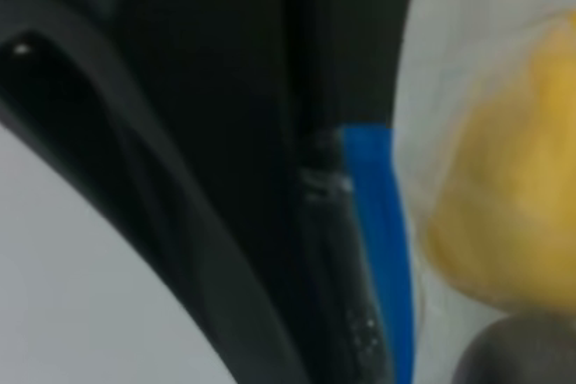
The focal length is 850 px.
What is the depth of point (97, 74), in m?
0.096
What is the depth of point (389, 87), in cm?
11.6
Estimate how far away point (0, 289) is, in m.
0.456
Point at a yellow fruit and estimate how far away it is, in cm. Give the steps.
Position in the image: (541, 221)
Opposite edges: (532, 304), (565, 21)
Span in pixels = sqrt((565 - 532)^2 + (304 - 21)^2) = 285 px
Real span: about 7.5 cm
Depth = focal length * real span / span in pixels = 850 * 7.5 / 285 = 22.4 cm
